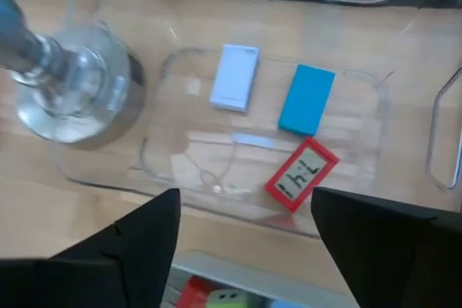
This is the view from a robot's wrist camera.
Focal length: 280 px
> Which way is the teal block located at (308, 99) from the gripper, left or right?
Right
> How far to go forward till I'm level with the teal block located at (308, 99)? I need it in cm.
Approximately 15.8 cm
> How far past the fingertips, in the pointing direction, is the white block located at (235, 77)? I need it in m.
Approximately 0.180 m
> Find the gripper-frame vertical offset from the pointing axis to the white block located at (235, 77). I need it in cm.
Up 3.1 cm
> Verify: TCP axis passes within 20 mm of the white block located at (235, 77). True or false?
False
